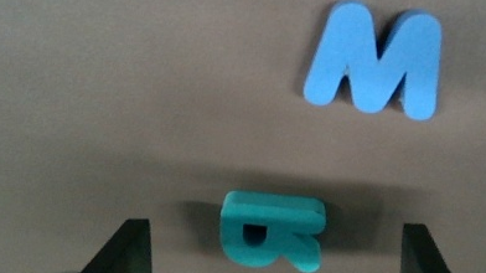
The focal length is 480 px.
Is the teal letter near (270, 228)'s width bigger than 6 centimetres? no
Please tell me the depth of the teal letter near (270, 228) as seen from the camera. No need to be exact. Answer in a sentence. The teal letter near (270, 228) is at a depth of 16 centimetres.
